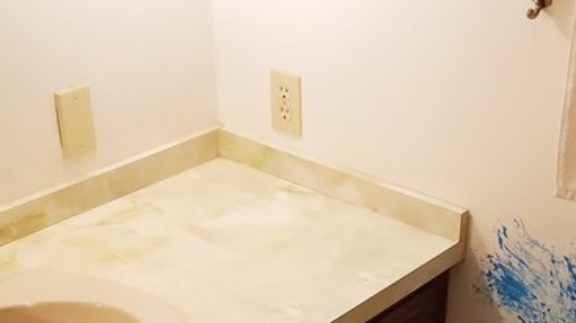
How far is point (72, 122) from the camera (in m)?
2.004
